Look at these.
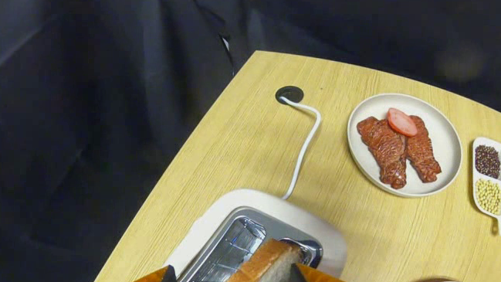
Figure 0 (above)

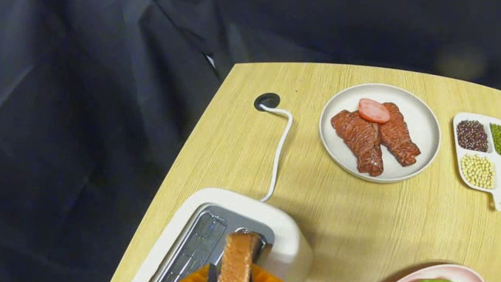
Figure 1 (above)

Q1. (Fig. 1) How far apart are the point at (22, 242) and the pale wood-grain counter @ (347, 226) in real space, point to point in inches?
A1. ~32.0 inches

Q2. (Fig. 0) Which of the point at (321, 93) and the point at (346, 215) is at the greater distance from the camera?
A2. The point at (321, 93).

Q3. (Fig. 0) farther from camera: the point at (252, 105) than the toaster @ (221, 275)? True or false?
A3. true

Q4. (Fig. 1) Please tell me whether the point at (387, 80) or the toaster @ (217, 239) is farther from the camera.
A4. The point at (387, 80) is farther.

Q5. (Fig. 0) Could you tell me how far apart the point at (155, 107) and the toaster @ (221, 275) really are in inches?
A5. The distance is about 28.9 inches.

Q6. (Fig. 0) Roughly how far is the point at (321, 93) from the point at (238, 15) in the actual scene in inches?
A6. I'd say 19.0 inches.

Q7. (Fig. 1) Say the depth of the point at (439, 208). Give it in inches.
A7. The depth is 10.8 inches.

